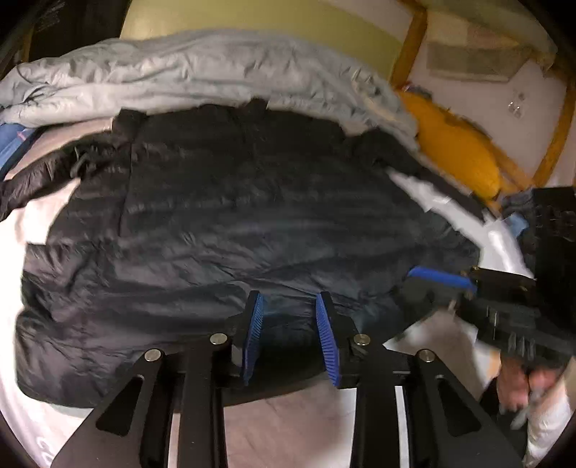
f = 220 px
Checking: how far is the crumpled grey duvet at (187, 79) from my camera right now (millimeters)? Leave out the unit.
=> 448
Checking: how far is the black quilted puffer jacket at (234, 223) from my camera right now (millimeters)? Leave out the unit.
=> 206
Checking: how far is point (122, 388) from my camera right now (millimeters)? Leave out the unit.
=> 42
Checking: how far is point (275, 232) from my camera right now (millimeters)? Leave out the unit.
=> 212
